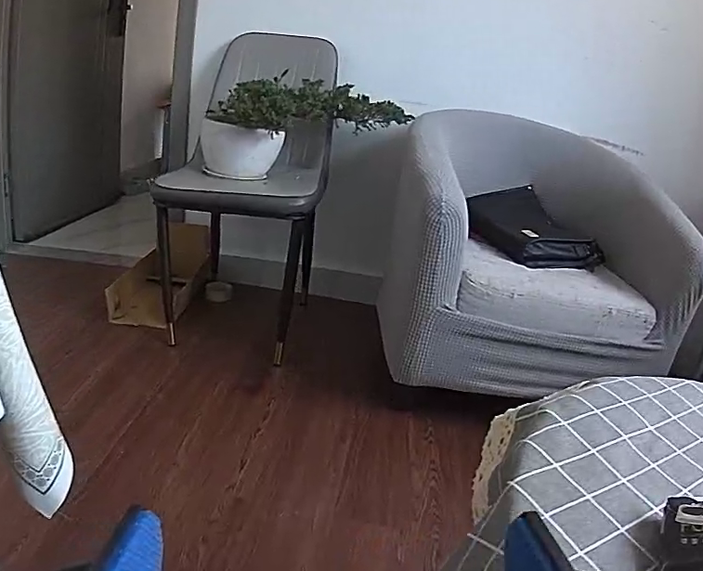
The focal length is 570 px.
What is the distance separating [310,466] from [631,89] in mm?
1434

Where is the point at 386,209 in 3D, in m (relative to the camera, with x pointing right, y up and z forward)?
(0.109, 0.236, 1.754)

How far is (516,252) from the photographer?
131.1 cm

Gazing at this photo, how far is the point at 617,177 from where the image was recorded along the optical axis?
1.408 meters

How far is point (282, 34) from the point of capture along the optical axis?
162.3 cm

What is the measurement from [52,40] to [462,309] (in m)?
2.062

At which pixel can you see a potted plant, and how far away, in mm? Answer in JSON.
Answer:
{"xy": [251, 143], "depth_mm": 1394}

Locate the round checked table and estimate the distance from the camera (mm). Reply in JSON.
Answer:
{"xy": [594, 468], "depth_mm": 349}

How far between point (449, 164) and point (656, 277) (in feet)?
1.826

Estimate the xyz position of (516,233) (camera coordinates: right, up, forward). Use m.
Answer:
(0.397, 0.132, 1.340)

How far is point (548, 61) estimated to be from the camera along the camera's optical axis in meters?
1.556

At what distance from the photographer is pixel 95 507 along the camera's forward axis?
2.943 ft

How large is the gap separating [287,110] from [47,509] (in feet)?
3.337

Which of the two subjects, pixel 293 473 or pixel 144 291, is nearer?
pixel 293 473

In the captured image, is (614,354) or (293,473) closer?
(293,473)

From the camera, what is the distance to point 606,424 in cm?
39.8

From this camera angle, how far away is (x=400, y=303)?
1.243 meters

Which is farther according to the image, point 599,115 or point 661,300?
point 599,115

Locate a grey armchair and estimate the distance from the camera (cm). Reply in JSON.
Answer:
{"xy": [548, 273], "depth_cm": 126.1}

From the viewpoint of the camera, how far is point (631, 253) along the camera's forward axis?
4.289 ft
